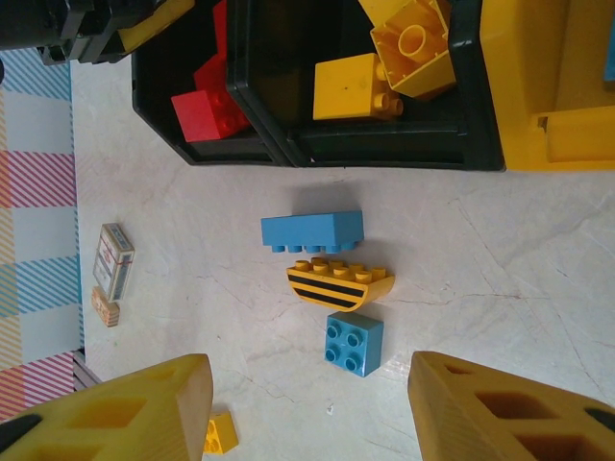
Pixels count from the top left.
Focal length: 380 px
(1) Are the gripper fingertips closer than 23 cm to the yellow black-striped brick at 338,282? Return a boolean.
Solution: True
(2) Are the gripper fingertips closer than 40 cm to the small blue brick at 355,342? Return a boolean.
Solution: True
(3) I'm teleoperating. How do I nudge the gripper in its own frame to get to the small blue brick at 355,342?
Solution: Right 3.0 cm, down 9.3 cm, forward 11.3 cm
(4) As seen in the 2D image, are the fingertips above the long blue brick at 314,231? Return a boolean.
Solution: False
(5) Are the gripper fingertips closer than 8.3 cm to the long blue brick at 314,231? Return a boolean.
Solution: False
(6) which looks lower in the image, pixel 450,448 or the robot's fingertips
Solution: Pixel 450,448
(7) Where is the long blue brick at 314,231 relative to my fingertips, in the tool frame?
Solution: Right 0.5 cm, down 3.0 cm, forward 14.1 cm
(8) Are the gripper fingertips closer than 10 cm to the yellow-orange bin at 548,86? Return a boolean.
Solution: False
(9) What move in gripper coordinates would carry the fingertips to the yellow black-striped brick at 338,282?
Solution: Right 1.9 cm, down 5.3 cm, forward 12.0 cm
